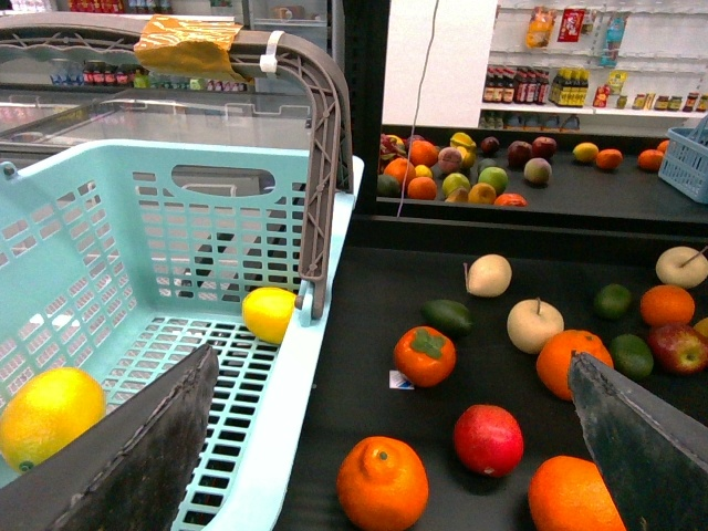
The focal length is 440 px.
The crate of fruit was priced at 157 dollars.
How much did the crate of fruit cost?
157 dollars
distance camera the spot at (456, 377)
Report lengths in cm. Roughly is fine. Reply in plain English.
The camera is 65 centimetres from the spot at (456, 377).
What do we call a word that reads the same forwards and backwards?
It is called a palindrome.
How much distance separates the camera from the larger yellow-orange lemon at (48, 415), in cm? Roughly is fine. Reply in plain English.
Maybe 31 centimetres.
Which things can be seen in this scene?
There are baskets, assorted fruit, an avocado-like green fruit, shelves, and rows of bottles and jars.
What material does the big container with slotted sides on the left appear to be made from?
It appears to be made of plastic.
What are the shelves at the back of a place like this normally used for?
They are normally used for storing and displaying goods.
